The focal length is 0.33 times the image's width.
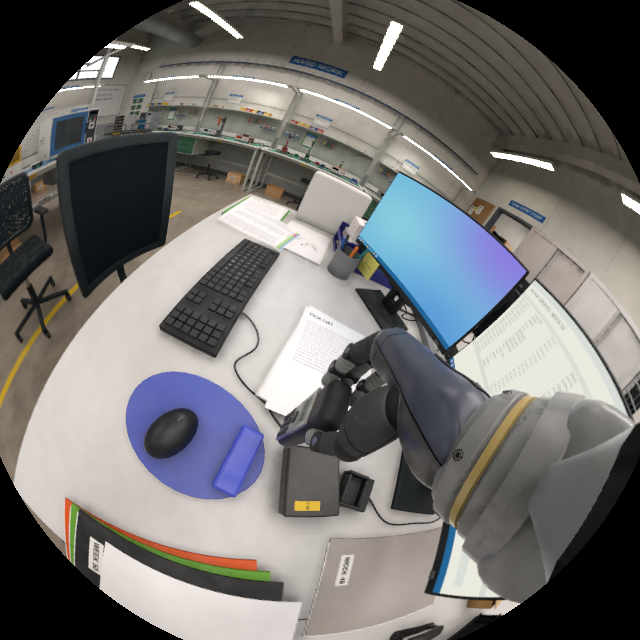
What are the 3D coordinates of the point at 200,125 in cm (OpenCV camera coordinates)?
(-244.1, -397.4, 244.0)

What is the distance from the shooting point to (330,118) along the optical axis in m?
2.522

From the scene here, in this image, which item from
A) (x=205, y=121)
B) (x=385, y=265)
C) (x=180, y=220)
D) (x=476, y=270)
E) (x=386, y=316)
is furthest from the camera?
(x=205, y=121)

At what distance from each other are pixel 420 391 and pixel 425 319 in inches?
20.95

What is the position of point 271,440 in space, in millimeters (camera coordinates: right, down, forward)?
(-81, 202, 305)

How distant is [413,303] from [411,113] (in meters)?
4.285

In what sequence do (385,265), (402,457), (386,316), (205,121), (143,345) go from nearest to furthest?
1. (143,345)
2. (402,457)
3. (385,265)
4. (386,316)
5. (205,121)

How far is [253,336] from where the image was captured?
0.429 m

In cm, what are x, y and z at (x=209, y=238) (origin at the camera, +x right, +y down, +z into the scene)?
(-35.9, -26.5, 58.1)

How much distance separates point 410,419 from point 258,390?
0.327 meters

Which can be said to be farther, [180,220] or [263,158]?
[263,158]

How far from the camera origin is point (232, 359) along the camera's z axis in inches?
14.67

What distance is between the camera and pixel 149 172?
1.413 ft

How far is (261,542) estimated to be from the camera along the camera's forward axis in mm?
175

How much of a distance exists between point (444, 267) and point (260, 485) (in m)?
0.626

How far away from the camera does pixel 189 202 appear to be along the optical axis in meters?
2.100

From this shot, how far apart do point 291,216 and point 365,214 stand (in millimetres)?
2726

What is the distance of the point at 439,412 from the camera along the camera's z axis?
0.062 meters

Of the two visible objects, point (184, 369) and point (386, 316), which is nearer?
point (184, 369)

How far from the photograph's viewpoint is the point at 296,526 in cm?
21.4

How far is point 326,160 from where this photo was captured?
3113 millimetres

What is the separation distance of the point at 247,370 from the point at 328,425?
266 mm

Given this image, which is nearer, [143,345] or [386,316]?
[143,345]
